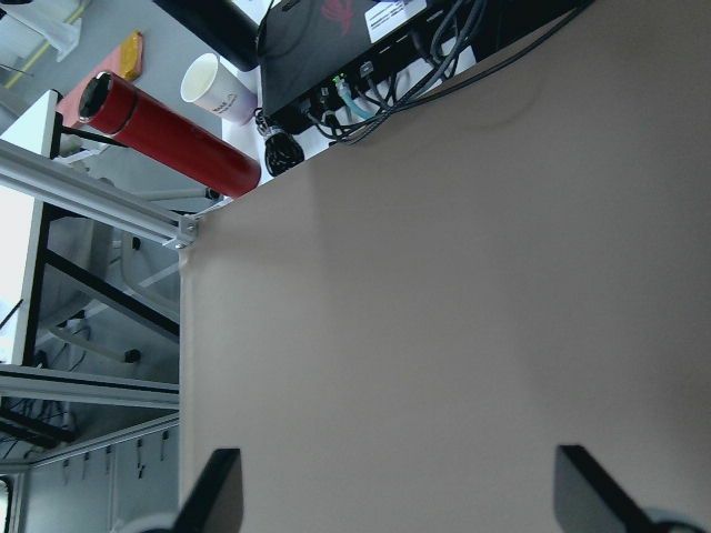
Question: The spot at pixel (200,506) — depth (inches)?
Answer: 4.3 in.

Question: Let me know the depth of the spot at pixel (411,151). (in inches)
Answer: 19.9 in.

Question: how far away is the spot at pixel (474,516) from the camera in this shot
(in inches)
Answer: 14.2 in.

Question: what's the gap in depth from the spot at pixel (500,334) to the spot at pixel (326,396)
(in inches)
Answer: 3.6 in.

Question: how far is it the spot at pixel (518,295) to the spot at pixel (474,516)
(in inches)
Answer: 6.3 in.

